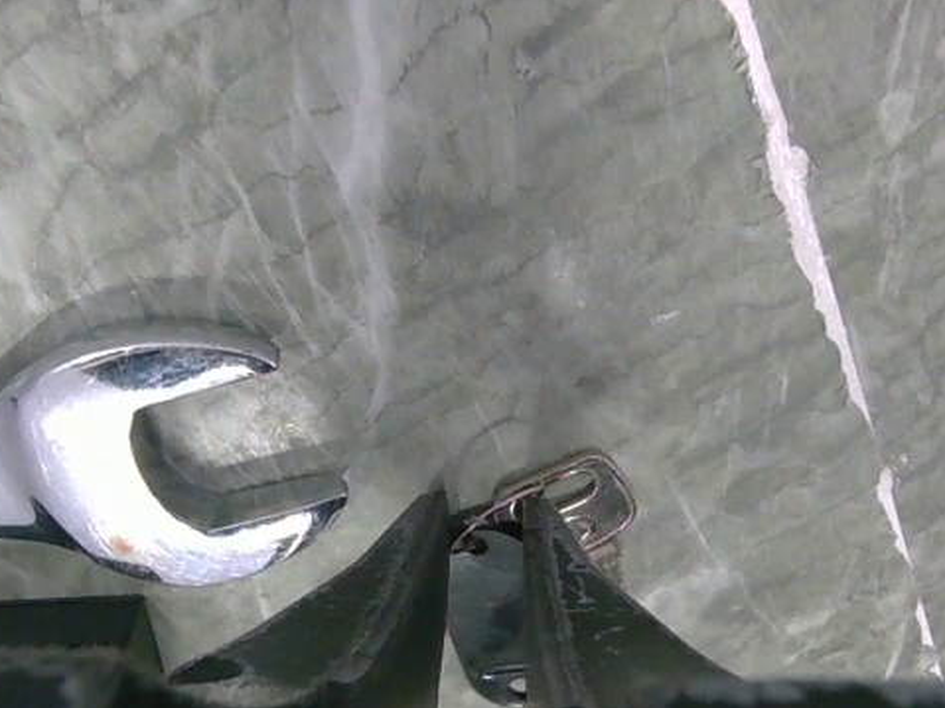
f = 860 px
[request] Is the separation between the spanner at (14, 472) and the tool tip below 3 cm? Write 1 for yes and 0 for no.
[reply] 0
